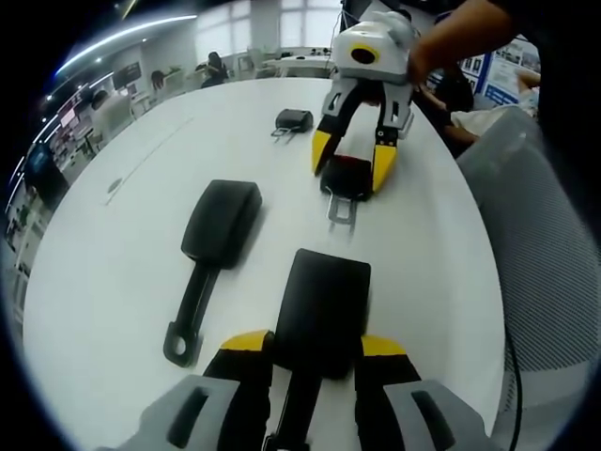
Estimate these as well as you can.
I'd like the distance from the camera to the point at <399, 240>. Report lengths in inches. 6.8 inches
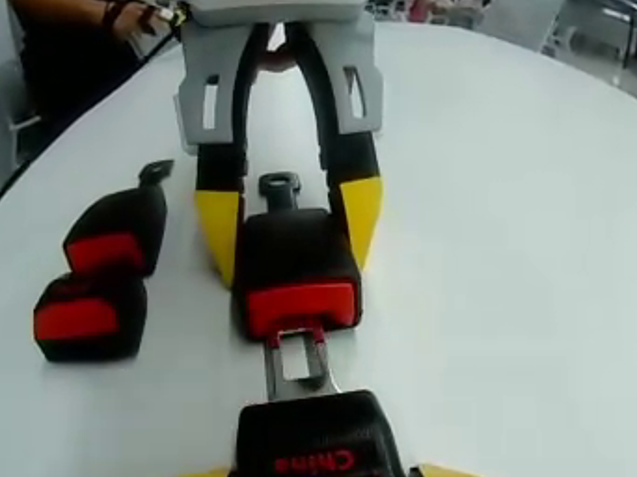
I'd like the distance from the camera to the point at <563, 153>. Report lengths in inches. 14.1 inches
